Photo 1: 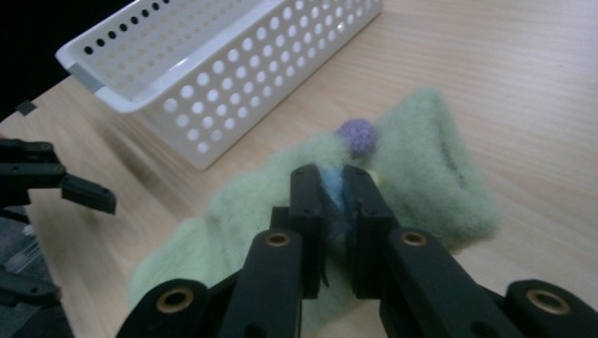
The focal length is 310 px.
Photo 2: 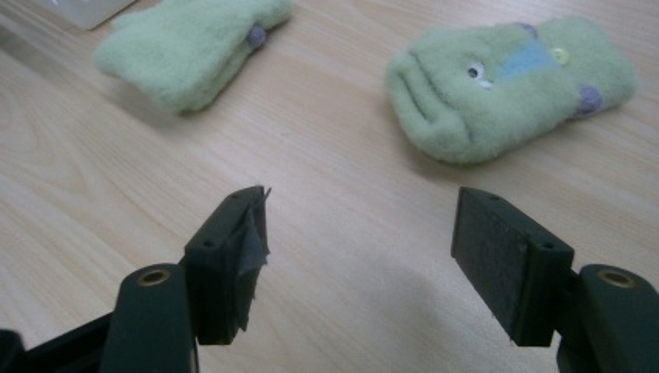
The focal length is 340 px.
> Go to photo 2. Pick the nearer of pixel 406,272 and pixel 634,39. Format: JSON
{"estimate": "pixel 406,272"}
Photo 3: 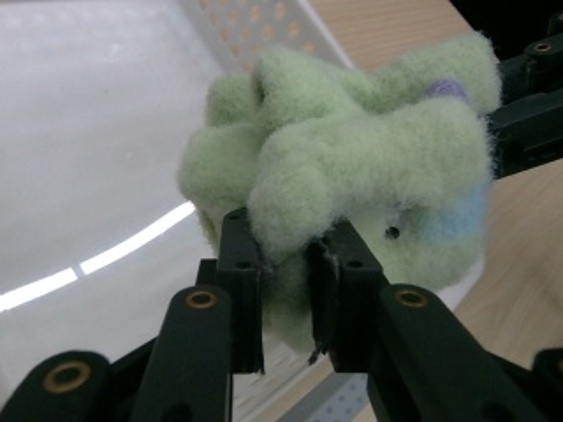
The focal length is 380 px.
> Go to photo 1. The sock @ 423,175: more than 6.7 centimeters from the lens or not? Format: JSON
{"estimate": true}
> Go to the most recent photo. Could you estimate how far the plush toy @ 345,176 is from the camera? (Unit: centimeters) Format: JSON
{"estimate_cm": 8}
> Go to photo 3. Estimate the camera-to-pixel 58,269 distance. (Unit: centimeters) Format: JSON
{"estimate_cm": 17}
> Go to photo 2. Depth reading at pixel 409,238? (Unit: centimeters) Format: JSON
{"estimate_cm": 14}
